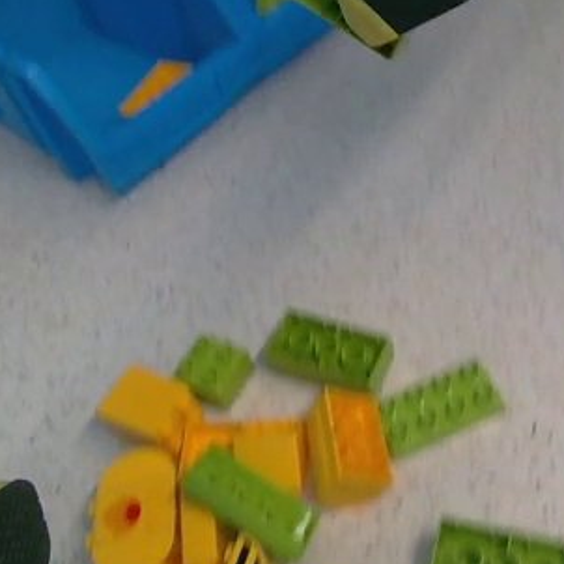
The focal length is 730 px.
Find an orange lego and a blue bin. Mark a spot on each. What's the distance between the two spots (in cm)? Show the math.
Orange lego: at (350, 452), depth ≈ 34.5 cm
Blue bin: at (42, 19), depth ≈ 63.4 cm
Offset across the image ≈ 41.3 cm
Depth offset = 63.4 - 34.5 = 28.9 cm
Straight-line distance = sqrt(offset across the image^2 + depth offset^2) = sqrt(41.3^2 + 28.9^2) = 50.4 cm
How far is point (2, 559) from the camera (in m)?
0.085
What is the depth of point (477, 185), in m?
0.489
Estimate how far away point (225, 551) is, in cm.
32.7
